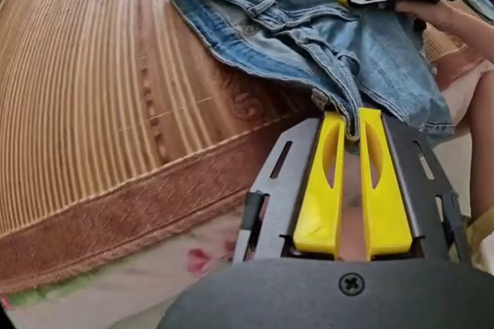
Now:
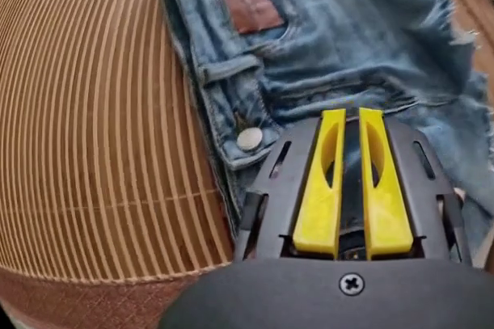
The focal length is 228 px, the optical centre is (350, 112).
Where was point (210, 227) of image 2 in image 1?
[148, 141]
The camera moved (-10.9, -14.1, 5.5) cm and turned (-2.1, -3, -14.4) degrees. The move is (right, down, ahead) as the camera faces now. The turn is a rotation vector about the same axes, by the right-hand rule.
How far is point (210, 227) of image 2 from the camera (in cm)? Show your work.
Same point in image 1: (148, 141)
Lens distortion: too large to triangulate
Estimated depth ≈ 17.3 cm
